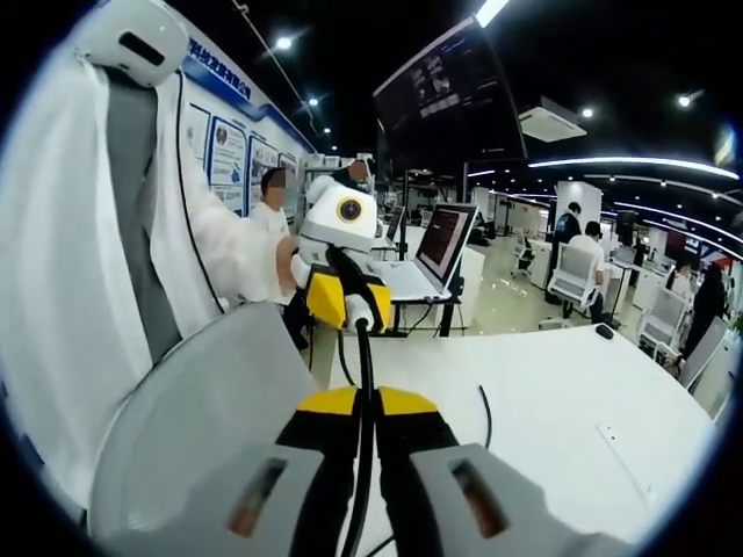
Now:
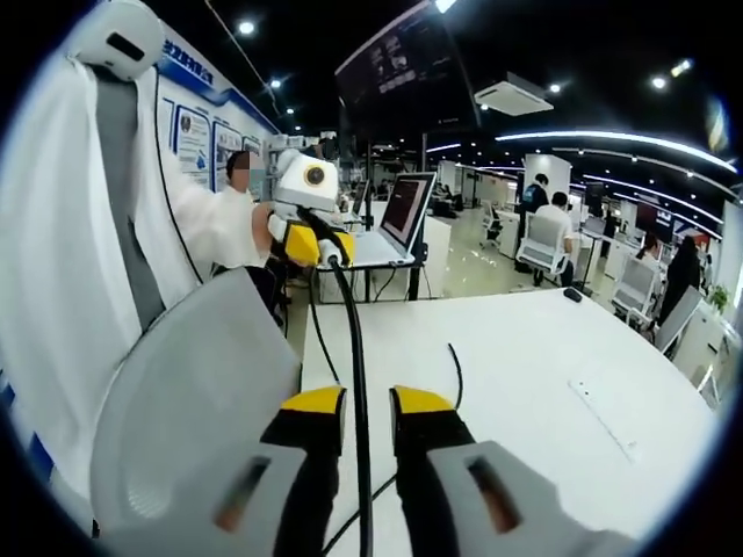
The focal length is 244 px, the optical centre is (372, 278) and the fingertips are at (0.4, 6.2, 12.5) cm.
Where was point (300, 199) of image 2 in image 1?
[331, 235]
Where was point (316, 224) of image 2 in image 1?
[346, 270]
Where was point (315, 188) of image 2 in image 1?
[349, 224]
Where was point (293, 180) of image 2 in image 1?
[324, 213]
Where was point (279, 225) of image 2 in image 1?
[301, 270]
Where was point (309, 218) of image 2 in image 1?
[339, 262]
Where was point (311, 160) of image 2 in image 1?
[347, 192]
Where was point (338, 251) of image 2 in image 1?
[369, 311]
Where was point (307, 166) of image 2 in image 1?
[341, 198]
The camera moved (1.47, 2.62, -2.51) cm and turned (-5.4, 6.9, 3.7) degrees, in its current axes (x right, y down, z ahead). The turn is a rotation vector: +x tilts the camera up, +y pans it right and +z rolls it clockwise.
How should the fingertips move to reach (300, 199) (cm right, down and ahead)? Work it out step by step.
Same point in image 1: (331, 235)
Lens distortion: too large to triangulate
Depth by eye ≈ 25.1 cm
Right of the camera ≈ -8.0 cm
Down from the camera ≈ -8.8 cm
From the fingertips = (right, down, depth) - fingertips = (-8.0, -8.8, 25.1) - (0.4, 6.2, 12.5) = (-8.4, -15.0, 12.6) cm
Between the fingers? no
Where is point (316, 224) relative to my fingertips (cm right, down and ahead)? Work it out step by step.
Same point in image 1: (346, 270)
Lens distortion: too large to triangulate
Depth by eye ≈ 25.7 cm
Right of the camera ≈ -6.2 cm
Down from the camera ≈ -5.9 cm
From the fingertips = (right, down, depth) - fingertips = (-6.2, -5.9, 25.7) - (0.4, 6.2, 12.5) = (-6.6, -12.1, 13.2) cm
Between the fingers? no
